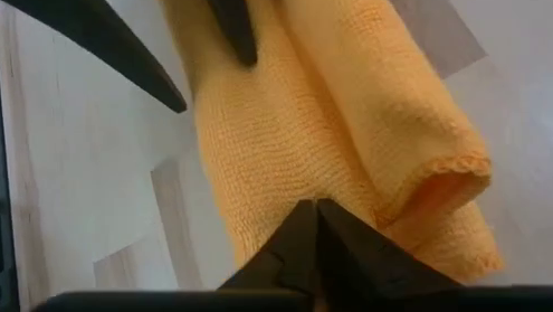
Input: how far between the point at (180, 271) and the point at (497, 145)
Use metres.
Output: 0.114
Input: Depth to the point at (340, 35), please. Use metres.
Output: 0.112
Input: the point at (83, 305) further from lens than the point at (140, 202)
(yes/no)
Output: no
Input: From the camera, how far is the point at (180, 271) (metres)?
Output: 0.137
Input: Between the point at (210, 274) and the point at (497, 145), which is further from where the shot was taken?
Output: point at (210, 274)
